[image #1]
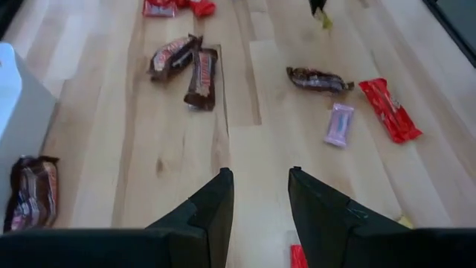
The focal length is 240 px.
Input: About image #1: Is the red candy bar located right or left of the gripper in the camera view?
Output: right
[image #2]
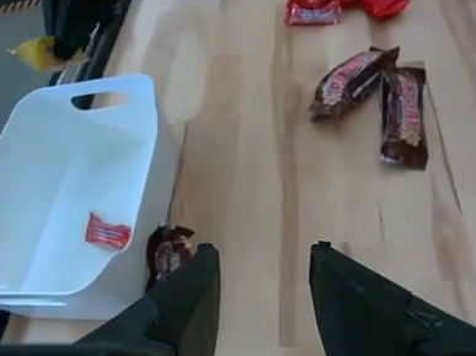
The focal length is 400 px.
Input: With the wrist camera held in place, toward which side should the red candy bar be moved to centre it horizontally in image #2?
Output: right
